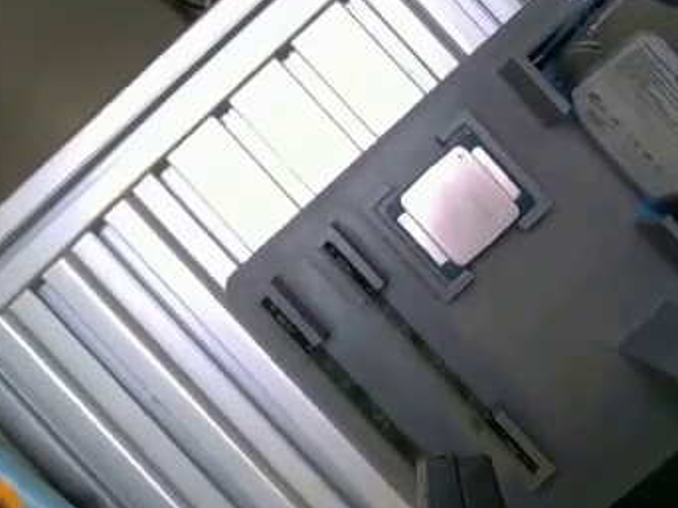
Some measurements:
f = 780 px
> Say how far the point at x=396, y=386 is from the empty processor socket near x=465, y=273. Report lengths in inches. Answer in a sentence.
No empty processor socket in view, so I can't say.
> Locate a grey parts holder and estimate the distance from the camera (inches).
x=595, y=331, 13.7 in
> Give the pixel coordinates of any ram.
x=429, y=350
